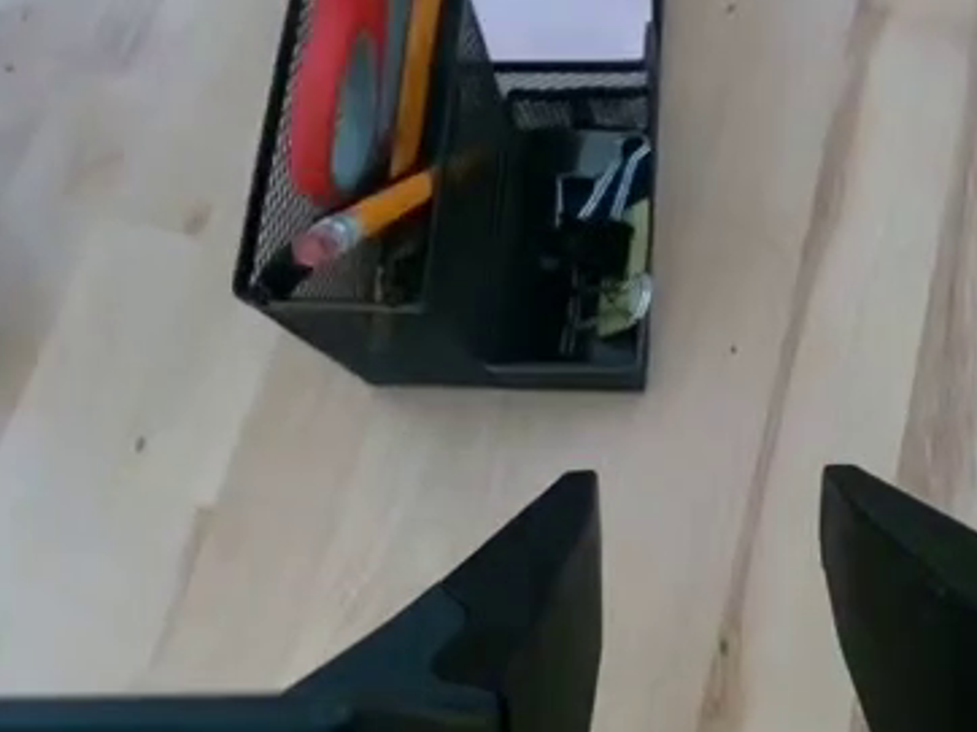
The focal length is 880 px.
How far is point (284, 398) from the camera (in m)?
0.327
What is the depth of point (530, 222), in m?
0.326
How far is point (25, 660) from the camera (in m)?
0.309
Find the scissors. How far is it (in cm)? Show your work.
Location: (360, 20)
Endpoints: (312, 23), (406, 34)
Apparent span = √((406 − 312)² + (34 − 23)²) = 95 px
Physical span ≈ 2.5 cm
Distance from the camera = focal length × physical span / apparent span = 880 × 2.5 / 95 = 23.2 cm
